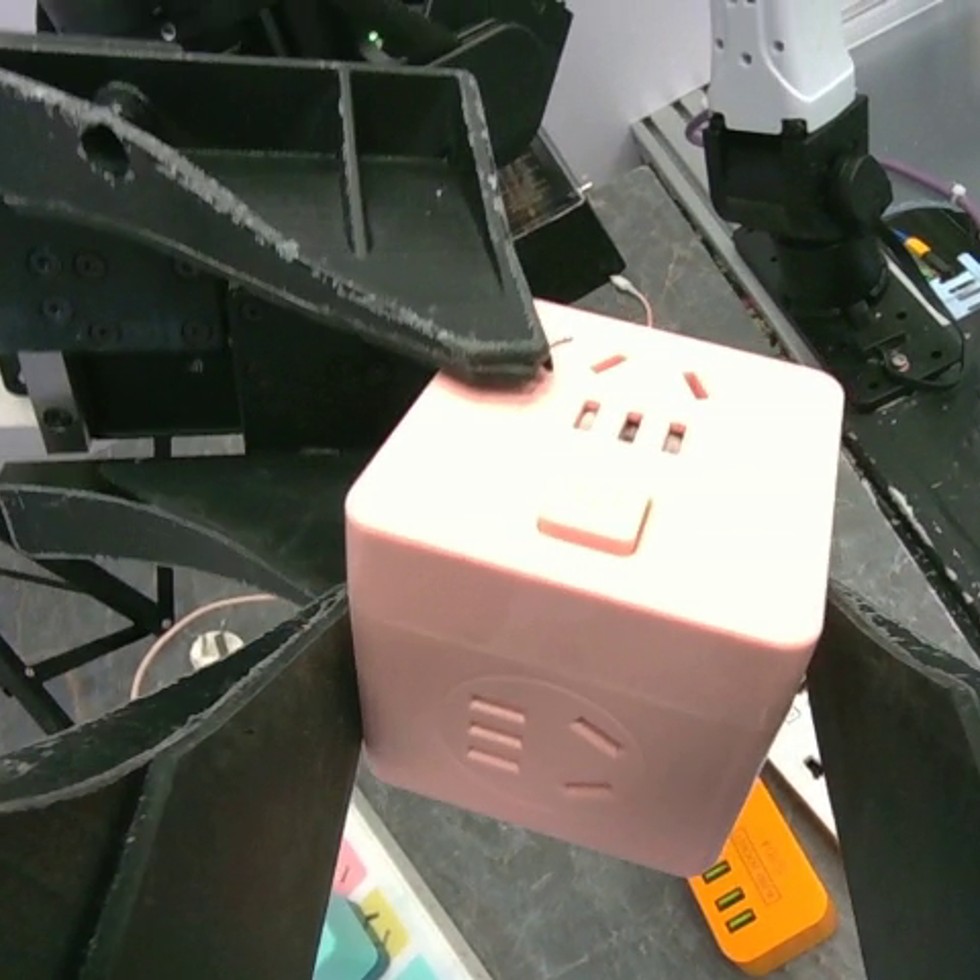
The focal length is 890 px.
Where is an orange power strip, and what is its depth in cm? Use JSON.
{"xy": [758, 893], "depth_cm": 36.5}
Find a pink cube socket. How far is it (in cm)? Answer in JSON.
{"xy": [591, 511], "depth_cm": 10.6}
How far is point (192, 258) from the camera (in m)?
0.143
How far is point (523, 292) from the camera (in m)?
0.133
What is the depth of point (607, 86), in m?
0.756
